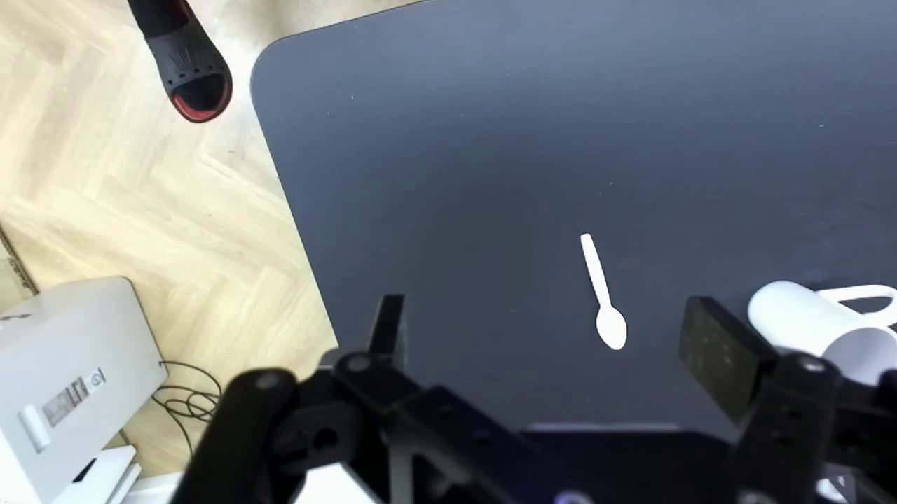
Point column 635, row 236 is 0.0 centimetres above the table.
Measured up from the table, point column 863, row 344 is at 11.6 centimetres.
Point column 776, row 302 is 3.7 centimetres above the table.
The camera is 55.9 centimetres above the table.
